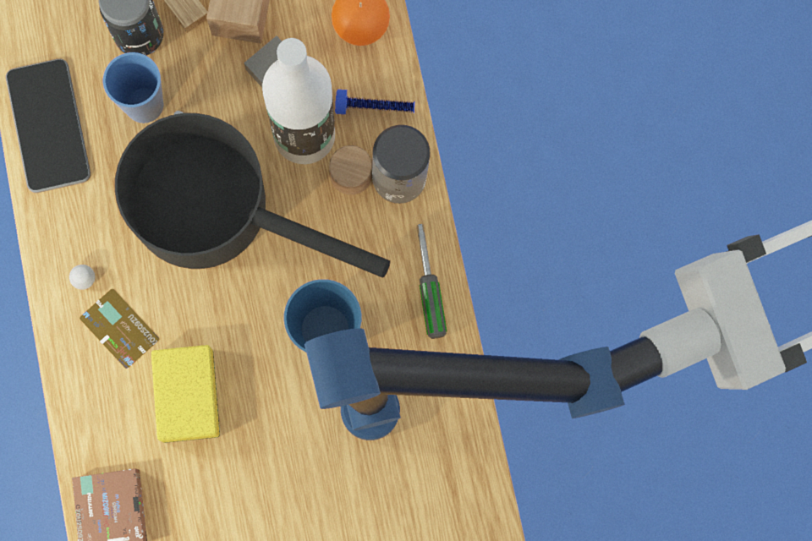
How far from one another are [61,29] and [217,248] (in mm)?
376

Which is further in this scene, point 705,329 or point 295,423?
point 295,423

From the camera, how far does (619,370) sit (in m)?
1.37

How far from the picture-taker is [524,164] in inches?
105.95

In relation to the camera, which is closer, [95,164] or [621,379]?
[621,379]

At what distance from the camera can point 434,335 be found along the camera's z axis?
5.573ft

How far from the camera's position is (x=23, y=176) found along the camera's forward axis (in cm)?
174.3

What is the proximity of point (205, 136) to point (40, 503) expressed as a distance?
1074mm

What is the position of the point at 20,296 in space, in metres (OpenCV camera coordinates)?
(-0.705, 0.047, 2.619)

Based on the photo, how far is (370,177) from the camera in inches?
67.88

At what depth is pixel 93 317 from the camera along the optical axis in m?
1.71

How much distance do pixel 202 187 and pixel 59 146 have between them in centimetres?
18.1

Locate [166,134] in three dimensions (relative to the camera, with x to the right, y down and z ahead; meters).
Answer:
(-0.287, -0.162, 1.712)

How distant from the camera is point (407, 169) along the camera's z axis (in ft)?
5.35

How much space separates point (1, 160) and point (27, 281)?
3.334ft

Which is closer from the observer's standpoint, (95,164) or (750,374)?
(750,374)

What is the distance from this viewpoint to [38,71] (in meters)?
1.76
